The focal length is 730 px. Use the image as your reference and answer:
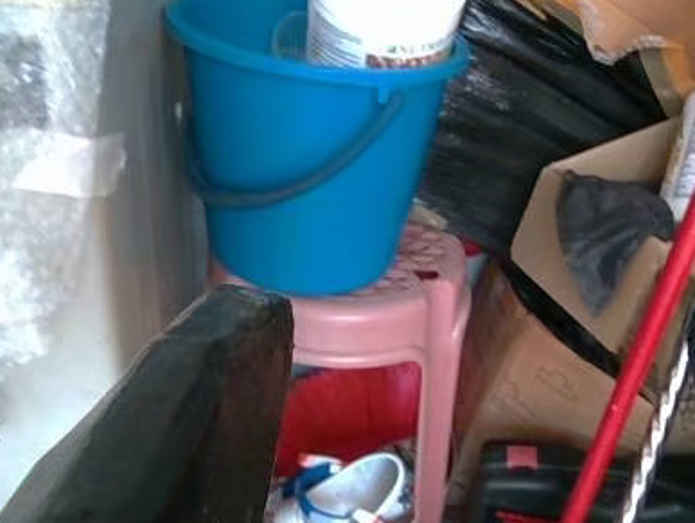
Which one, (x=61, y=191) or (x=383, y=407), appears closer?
(x=61, y=191)

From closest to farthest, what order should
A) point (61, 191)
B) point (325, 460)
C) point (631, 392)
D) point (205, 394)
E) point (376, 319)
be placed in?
point (205, 394)
point (61, 191)
point (631, 392)
point (376, 319)
point (325, 460)

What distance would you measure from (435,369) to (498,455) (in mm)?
134

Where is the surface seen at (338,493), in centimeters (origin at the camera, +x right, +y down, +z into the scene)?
(-0.9, 28.1, 89.2)

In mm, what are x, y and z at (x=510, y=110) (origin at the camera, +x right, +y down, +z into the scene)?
(194, -179, 850)

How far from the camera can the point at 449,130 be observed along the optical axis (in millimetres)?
856

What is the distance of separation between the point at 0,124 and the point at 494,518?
680mm

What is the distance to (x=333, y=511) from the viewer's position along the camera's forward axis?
881 millimetres

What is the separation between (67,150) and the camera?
42.2 centimetres

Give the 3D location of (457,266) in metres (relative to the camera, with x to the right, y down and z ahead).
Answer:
(0.128, 0.006, 0.839)

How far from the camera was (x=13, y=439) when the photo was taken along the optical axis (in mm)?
535

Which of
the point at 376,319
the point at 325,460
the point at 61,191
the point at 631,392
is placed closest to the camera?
the point at 61,191

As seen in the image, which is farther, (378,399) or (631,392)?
(378,399)

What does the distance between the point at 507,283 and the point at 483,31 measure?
0.32 m

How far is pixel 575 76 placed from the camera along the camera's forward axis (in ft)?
2.75

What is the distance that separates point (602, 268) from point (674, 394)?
0.14 metres

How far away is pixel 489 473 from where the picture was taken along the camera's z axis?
83.9 cm

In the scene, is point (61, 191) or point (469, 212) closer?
point (61, 191)

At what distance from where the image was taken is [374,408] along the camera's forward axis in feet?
3.10

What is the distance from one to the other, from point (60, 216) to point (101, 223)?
0.072ft

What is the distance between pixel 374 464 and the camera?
909 mm

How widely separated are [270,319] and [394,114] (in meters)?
0.54

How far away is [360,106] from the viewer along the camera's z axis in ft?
2.03
